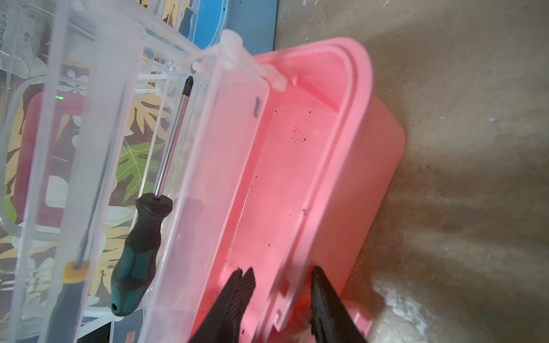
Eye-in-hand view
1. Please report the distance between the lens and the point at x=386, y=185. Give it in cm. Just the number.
11.7
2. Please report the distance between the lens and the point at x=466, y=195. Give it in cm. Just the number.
9.3
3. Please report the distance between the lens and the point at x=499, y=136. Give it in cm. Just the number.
8.7
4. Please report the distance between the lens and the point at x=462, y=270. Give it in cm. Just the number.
9.0
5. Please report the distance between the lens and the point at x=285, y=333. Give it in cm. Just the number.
9.0
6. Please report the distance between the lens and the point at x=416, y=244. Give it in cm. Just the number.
10.4
